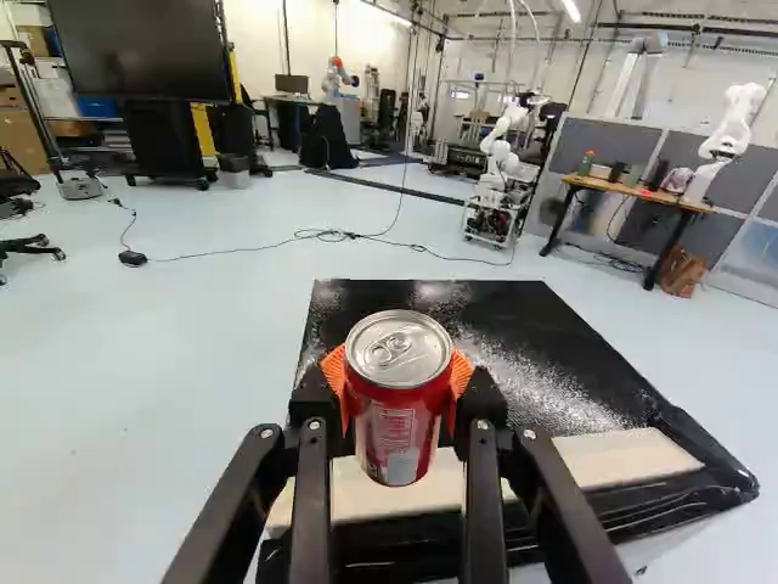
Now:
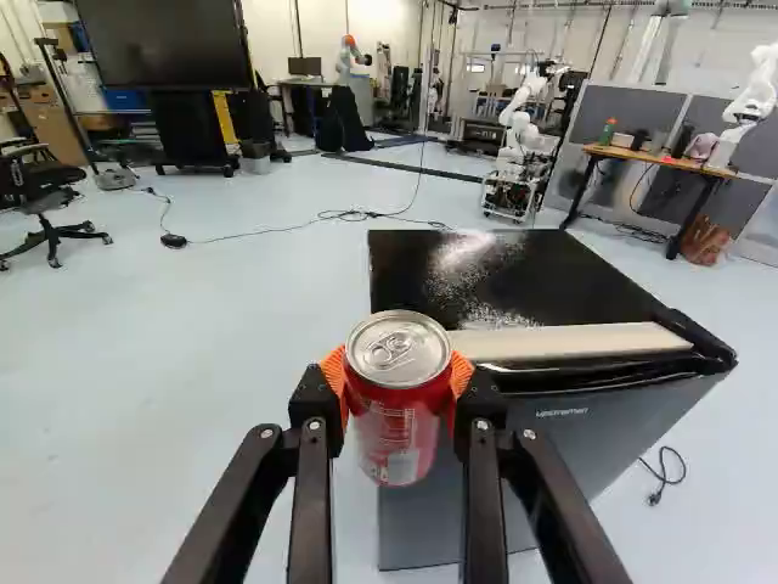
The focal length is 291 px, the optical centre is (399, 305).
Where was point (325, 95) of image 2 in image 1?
[311, 112]
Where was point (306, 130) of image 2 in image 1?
[291, 146]
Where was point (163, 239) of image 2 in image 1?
[121, 256]
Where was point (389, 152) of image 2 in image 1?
[373, 171]
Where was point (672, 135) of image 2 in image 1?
[649, 168]
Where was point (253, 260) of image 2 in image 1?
[218, 283]
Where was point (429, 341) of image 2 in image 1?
moved
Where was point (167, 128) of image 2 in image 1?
[139, 138]
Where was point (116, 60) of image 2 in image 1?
[90, 67]
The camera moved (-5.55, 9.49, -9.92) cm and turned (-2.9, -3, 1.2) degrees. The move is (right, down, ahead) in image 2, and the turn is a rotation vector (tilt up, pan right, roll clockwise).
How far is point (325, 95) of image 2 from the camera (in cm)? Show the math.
Same point in image 1: (311, 112)
Lens distortion: small
Without the rotation = (311, 112) rotated by (2.9, 3, -1.2) degrees = (320, 95)
Parallax in x = 320 − 325 = -5 px, too small to triangulate
Depth ≈ 562.4 cm
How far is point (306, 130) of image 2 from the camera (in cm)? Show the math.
Same point in image 1: (291, 146)
Lens distortion: small
Without the rotation = (291, 146) rotated by (2.9, 3, -1.2) degrees = (302, 132)
Parallax in x = 302 − 306 = -4 px, too small to triangulate
Depth ≈ 630.3 cm
